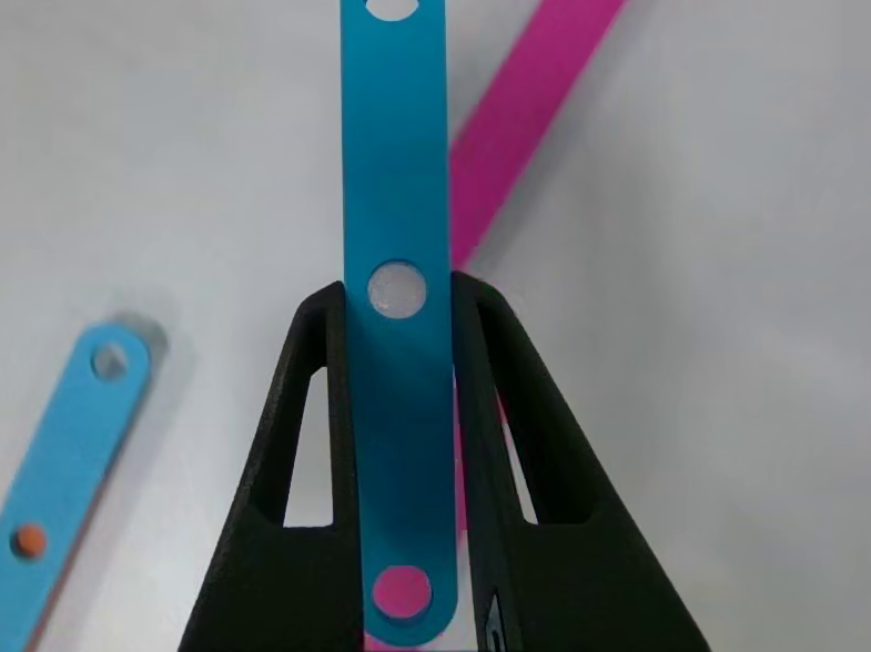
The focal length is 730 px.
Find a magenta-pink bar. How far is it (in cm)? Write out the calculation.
Location: (500, 135)
Edges: (504, 62), (564, 98)
Span in the image = sqrt((564 - 504)^2 + (98 - 62)^2) = 70 px
Actual span ≈ 1.8 cm
Distance = focal length * actual span / span in the image = 730 * 1.8 / 70 = 18.8 cm
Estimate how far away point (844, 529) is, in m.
0.194
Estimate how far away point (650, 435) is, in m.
0.195
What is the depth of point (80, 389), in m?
0.183
